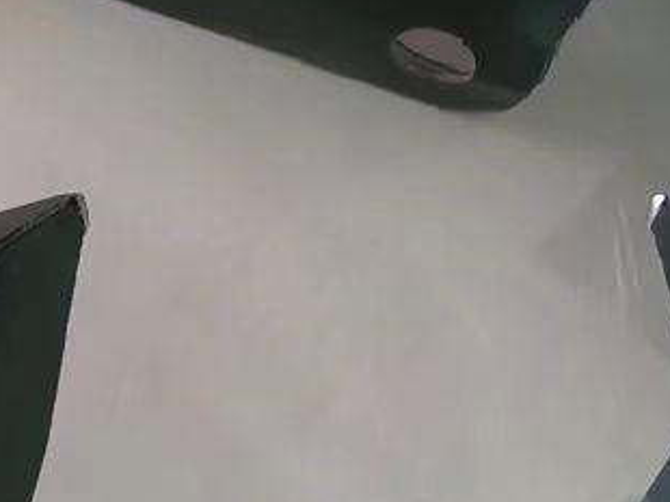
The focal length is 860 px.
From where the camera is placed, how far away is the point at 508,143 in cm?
20.4

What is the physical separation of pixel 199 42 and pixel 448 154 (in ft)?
0.221

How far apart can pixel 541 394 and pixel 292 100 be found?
0.289 feet

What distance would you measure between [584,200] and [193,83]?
0.317 ft

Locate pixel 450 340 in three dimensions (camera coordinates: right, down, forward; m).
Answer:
(0.024, 0.019, 0.184)

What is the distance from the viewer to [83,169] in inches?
7.47

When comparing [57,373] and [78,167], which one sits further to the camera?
[78,167]

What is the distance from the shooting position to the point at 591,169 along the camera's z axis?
7.95 inches

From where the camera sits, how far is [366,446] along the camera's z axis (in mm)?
173

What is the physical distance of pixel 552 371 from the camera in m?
0.182

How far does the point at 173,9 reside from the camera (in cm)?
20.5

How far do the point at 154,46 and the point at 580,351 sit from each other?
0.401 ft

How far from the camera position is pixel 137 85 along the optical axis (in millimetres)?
200

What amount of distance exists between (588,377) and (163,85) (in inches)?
4.61

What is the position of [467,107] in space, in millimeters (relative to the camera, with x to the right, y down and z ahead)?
(32, -35, 205)

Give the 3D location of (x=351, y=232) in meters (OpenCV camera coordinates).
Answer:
(0.004, -0.004, 0.192)

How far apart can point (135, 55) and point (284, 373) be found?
0.087 metres

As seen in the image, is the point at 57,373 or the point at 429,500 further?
the point at 429,500

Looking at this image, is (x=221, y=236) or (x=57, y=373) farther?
(x=221, y=236)

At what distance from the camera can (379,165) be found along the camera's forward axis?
200 millimetres

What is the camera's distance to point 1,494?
7.6 cm
